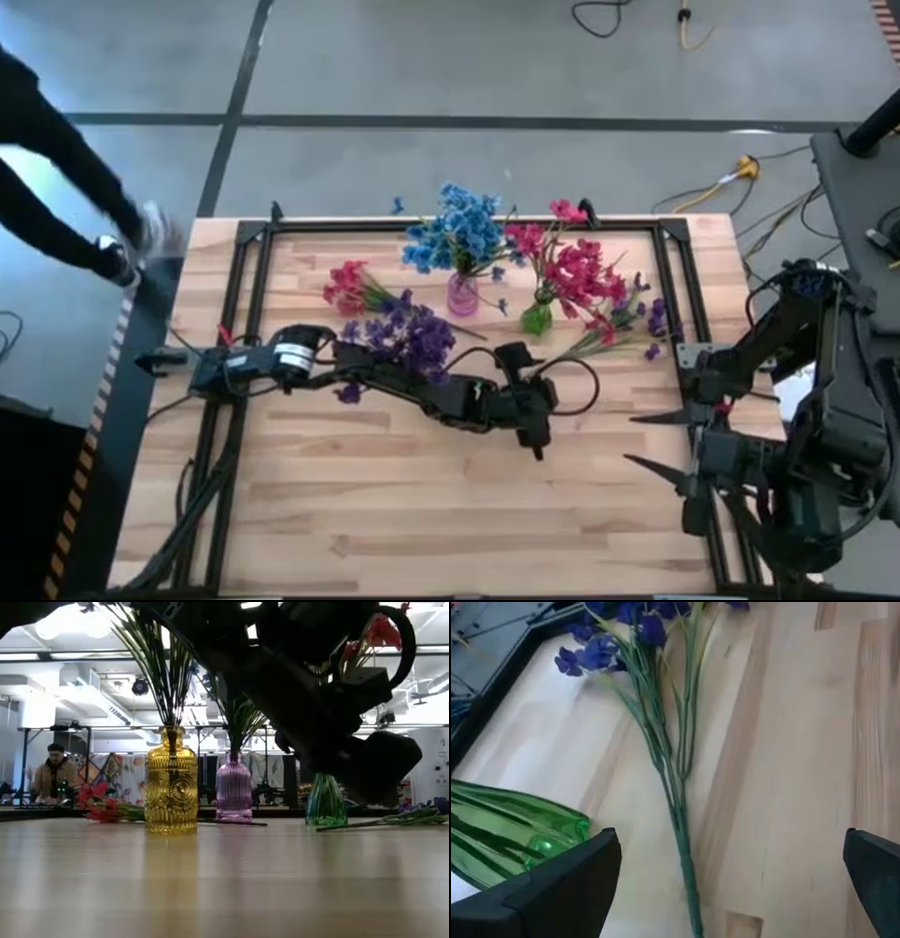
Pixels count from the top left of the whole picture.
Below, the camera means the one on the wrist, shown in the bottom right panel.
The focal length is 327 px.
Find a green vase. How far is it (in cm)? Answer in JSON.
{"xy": [476, 832], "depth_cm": 16.0}
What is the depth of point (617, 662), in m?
0.269
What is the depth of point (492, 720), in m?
0.367
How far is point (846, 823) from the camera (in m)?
0.144
